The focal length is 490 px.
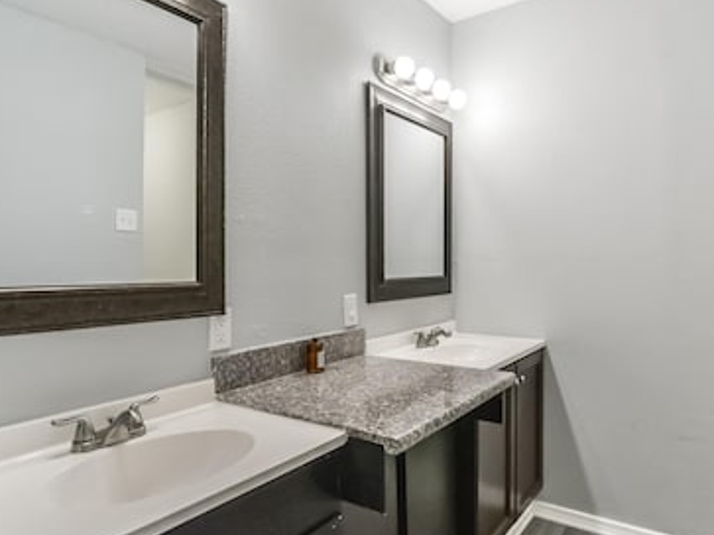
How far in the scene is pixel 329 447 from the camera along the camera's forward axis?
107 cm

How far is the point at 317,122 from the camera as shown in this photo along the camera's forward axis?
1773mm

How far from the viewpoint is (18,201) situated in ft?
3.53

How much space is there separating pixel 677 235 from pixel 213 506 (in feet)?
6.64

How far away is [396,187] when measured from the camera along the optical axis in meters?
2.19

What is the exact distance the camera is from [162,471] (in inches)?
45.8

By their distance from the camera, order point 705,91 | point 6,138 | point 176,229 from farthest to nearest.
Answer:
point 705,91 > point 176,229 > point 6,138

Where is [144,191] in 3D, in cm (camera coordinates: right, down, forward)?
(-54, -19, 128)

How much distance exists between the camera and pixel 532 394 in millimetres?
2182

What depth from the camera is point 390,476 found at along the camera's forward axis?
118 centimetres

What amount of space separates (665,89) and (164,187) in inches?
79.3

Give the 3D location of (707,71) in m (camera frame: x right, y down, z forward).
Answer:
(1.43, -0.80, 1.91)

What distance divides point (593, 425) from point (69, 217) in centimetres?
219

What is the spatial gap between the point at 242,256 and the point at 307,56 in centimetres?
77

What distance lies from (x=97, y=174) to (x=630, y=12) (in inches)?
87.4

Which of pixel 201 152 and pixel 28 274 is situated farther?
pixel 201 152

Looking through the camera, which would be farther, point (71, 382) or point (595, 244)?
point (595, 244)

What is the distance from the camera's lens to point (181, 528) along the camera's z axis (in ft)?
2.65

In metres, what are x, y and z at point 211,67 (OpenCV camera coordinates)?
(-0.41, -0.57, 1.40)

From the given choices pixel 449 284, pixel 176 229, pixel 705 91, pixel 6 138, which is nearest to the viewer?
pixel 6 138

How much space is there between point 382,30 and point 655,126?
4.08 feet

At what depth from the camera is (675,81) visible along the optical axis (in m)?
1.98

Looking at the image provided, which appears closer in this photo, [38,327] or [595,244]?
[38,327]
